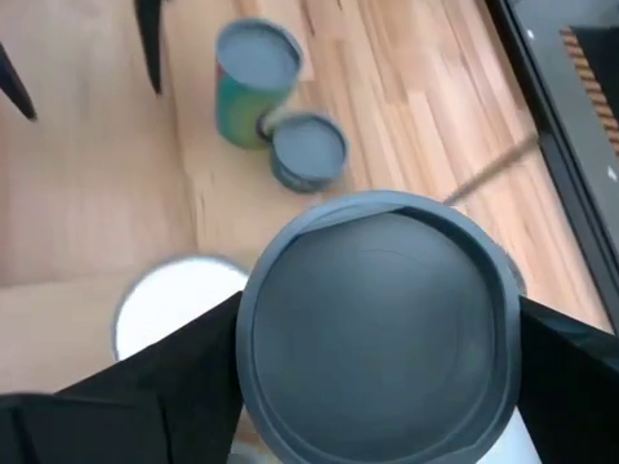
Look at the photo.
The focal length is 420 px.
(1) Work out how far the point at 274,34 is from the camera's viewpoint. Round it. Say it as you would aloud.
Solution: thirty-three centimetres
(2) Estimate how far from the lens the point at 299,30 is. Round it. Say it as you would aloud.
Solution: forty-four centimetres
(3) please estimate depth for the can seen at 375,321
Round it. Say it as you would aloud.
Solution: ten centimetres
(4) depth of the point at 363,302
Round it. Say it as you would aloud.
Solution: ten centimetres
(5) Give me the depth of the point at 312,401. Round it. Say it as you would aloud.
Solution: nine centimetres
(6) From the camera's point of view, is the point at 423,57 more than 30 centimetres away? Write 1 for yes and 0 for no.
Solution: 1
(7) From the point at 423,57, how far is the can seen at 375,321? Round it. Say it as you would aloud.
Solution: forty-four centimetres
